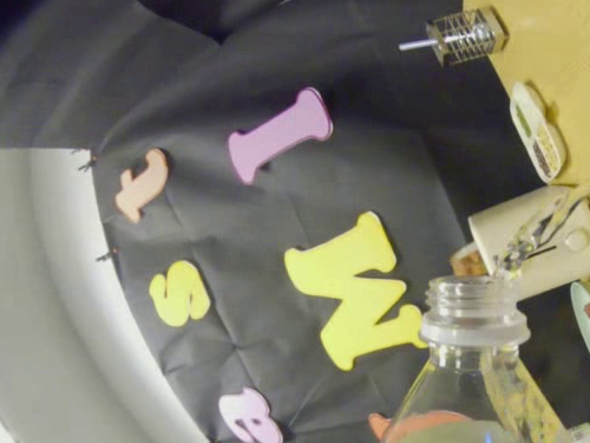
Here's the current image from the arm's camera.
Which one's nearer, the spot at (516, 173) or the spot at (388, 229)?
A: the spot at (516, 173)
B: the spot at (388, 229)
A: the spot at (516, 173)
what is distance of the spot at (353, 441) to the camera
A: 0.094 metres
B: 0.432 metres
C: 0.202 metres
D: 0.923 metres
D: 0.923 metres
In three-dimensional space, how far apart are the spot at (440, 135) and the spot at (353, 441)?
A: 1.659 metres
B: 0.955 metres
B: 0.955 metres
Need depth of the spot at (259, 104) from the camera.
A: 0.966 metres
B: 4.037 metres
C: 1.556 metres
D: 2.507 metres
A: 0.966 metres
